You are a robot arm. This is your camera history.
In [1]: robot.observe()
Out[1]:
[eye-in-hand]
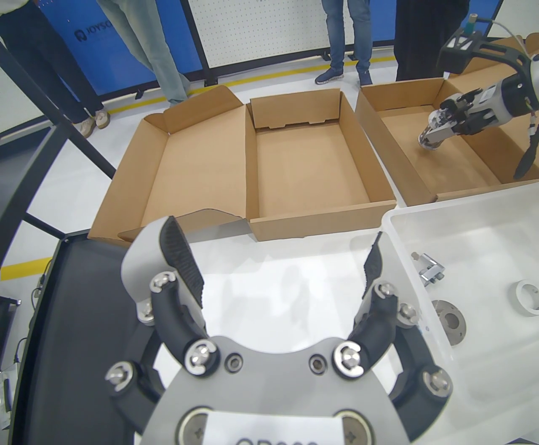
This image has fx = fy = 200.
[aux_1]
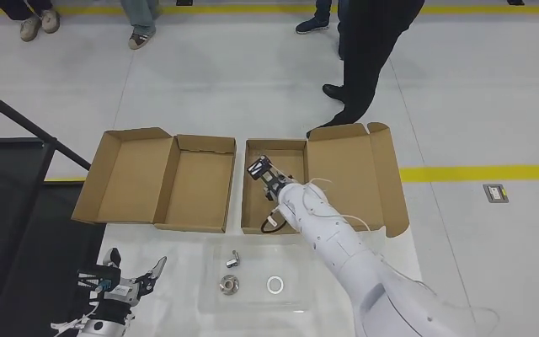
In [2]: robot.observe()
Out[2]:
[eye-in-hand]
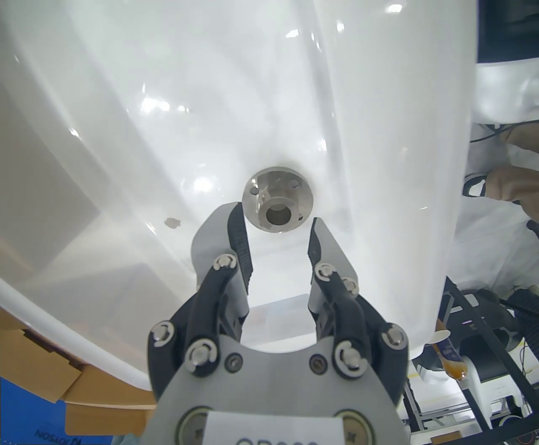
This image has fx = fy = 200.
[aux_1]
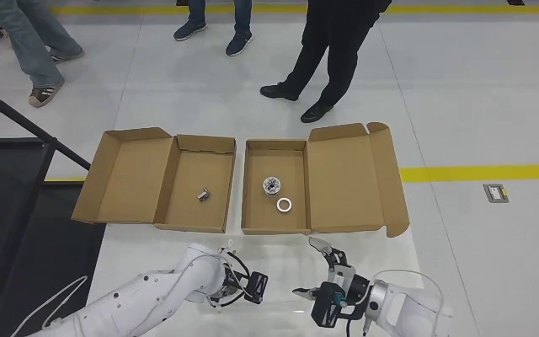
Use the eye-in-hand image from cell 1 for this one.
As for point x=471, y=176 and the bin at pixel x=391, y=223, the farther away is point x=471, y=176.
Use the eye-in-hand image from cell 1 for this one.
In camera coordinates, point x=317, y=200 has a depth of 372 mm.
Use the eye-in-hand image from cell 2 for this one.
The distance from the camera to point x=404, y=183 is 158 mm.
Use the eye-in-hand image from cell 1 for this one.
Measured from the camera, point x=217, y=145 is 403 mm away.
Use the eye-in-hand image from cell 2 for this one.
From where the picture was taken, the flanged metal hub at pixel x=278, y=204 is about 141 mm away.
